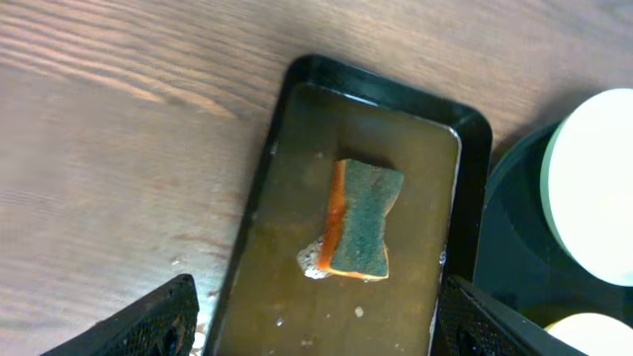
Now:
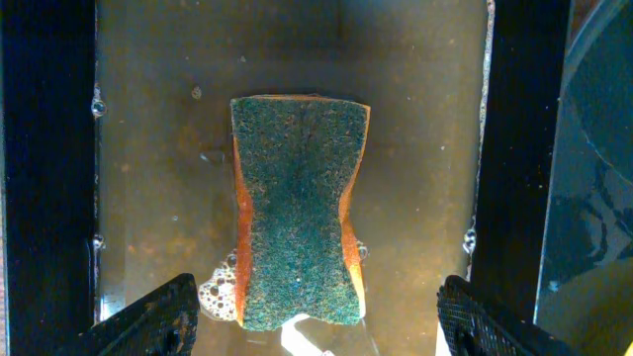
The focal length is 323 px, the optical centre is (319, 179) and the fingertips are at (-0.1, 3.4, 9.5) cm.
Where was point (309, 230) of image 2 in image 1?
[369, 225]
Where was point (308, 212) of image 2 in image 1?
[371, 216]
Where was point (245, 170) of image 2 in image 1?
[347, 190]
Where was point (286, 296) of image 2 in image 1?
[354, 255]
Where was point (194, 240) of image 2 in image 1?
[301, 227]
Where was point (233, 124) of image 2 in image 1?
[344, 168]
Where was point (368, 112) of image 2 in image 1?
[403, 177]
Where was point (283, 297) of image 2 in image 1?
[352, 255]
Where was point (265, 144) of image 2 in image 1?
[357, 181]
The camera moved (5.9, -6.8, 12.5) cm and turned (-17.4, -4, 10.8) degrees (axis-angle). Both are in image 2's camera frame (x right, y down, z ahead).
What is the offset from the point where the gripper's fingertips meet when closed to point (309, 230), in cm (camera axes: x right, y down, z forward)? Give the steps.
Match in image 1: (369, 225)
Lens distortion: small
With the camera's turn undone = (369, 225) rotated by (17.4, 4, -10.8) degrees = (391, 114)
Parallax in y = 114 - 230 = -116 px
Pixels from centre = 114 - 179 = -65 px
Depth = (focal length · move down - pixels from centre · move ahead) / parallax = (323 · (-6.8) - (-65) · 12.5) / (-116) = (-2196.4 - (-812.5)) / (-116) = -1383.9 / (-116) = 11.9 cm
Right of the camera = (x - centre x) · depth / focal length = (309 - 319) · 11.9 / 323 = -0.4 cm
Down from the camera = (y - centre y) · depth / focal length = (230 - 179) · 11.9 / 323 = 1.9 cm
From the fingertips = (right, down, depth) - fingertips = (-0.4, 1.9, 11.9) - (-0.1, 3.4, 9.5) = (-0.3, -1.5, 2.4) cm
Between the fingers? no
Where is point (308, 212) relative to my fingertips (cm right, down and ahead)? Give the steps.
Match in image 1: (371, 216)
Lens distortion: small
With the camera's turn undone = (371, 216) rotated by (17.4, 4, -10.8) degrees = (392, 104)
Parallax in y = 104 - 212 = -108 px
Pixels from centre = 104 - 179 = -75 px
Depth = (focal length · move down - pixels from centre · move ahead) / parallax = (323 · (-6.8) - (-75) · 12.5) / (-108) = (-2196.4 - (-937.5)) / (-108) = -1258.9 / (-108) = 11.7 cm
Right of the camera = (x - centre x) · depth / focal length = (308 - 319) · 11.7 / 323 = -0.4 cm
Down from the camera = (y - centre y) · depth / focal length = (212 - 179) · 11.7 / 323 = 1.2 cm
From the fingertips = (right, down, depth) - fingertips = (-0.4, 1.2, 11.7) - (-0.1, 3.4, 9.5) = (-0.3, -2.2, 2.2) cm
Between the fingers? no
